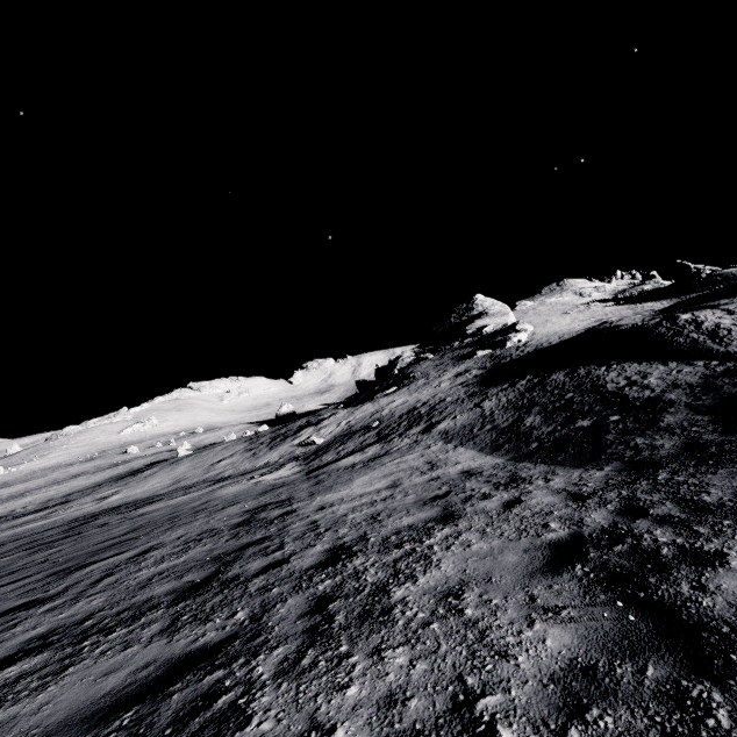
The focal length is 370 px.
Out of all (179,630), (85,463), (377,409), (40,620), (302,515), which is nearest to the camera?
(179,630)

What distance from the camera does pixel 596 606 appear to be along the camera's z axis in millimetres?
2989

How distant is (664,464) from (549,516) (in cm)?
318

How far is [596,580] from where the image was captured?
339 centimetres

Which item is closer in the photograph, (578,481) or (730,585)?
(730,585)

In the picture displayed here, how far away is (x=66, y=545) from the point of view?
12.3 m

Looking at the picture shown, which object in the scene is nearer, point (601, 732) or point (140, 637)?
point (601, 732)

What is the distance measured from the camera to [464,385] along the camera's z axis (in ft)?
95.3

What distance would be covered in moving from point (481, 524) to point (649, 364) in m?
15.4

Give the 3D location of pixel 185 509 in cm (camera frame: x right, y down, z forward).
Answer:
(-694, 539, 1407)

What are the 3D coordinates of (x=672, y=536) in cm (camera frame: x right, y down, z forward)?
(319, 177, 390)

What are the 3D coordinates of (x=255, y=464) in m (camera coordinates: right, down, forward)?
(-7.95, 6.80, 26.02)

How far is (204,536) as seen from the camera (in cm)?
895

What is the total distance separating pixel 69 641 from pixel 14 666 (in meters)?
0.50

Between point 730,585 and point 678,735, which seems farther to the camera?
point 730,585

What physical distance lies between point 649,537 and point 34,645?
759 centimetres

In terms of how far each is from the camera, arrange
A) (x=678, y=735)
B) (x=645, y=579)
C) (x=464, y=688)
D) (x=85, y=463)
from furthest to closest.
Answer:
(x=85, y=463) → (x=645, y=579) → (x=464, y=688) → (x=678, y=735)

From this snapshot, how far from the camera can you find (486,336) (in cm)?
5358

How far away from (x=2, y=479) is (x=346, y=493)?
8975 centimetres

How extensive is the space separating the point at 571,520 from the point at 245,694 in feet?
14.4

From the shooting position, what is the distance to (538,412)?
607 inches

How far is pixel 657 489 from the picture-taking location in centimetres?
556

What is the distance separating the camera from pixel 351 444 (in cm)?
2239
